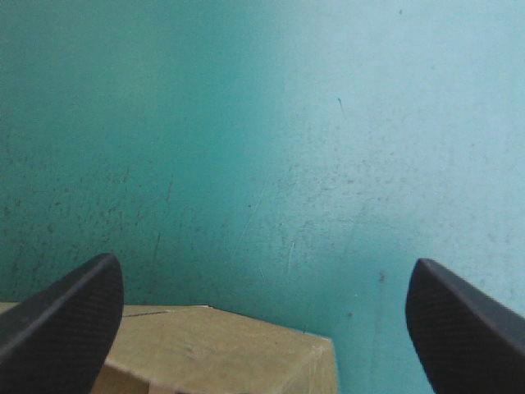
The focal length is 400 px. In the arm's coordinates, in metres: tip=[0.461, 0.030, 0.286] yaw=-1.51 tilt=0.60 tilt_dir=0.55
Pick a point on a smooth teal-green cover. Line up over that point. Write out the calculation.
Smooth teal-green cover: at (267, 156)
Spot straight below the gripper: (342, 260)
Error right in the image ≈ -0.063 m
Error up in the image ≈ 0.087 m
Image right, in the arm's axes = (cos(yaw), sin(yaw)) = (cos(-1.51), sin(-1.51)) = (0.061, -0.998)
Image up, in the arm's axes = (-sin(yaw), cos(yaw)) = (0.998, 0.061)
Move = error right × image right + error up × image up = -0.063 × (0.061, -0.998) + 0.087 × (0.998, 0.061) = (0.083, 0.068) m
New position = tip + move = (0.461, 0.030) + (0.083, 0.068) = (0.544, 0.098) m
Length of the move = √(0.083² + 0.068²) = 0.107 m
Already lined up (within 0.02 m)? 0.107 ≥ 0.02, so no
